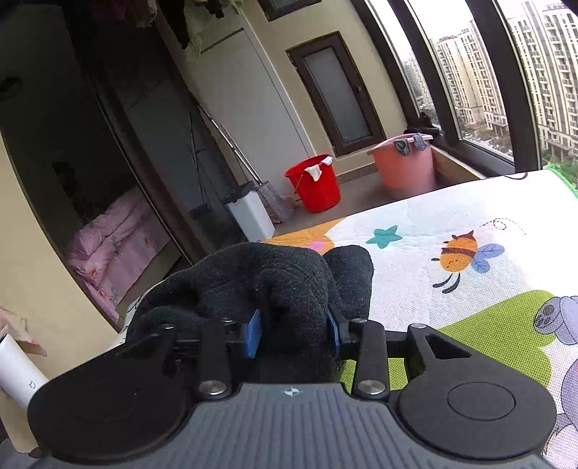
Of point [88, 240] and point [266, 154], the one in front from the camera's view is point [88, 240].
Of point [440, 70] and point [289, 392], the more distant from the viewpoint is point [440, 70].
Between point [180, 180] and point [76, 327], the lens is nearest to point [76, 327].
A straight line from point [88, 240] to point [440, 70] would be 216.7 centimetres long.
In camera coordinates, point [505, 217] has a depth of 22.4 centimetres.
Going straight from point [266, 154] to point [505, 217] covers 200.8 centimetres.
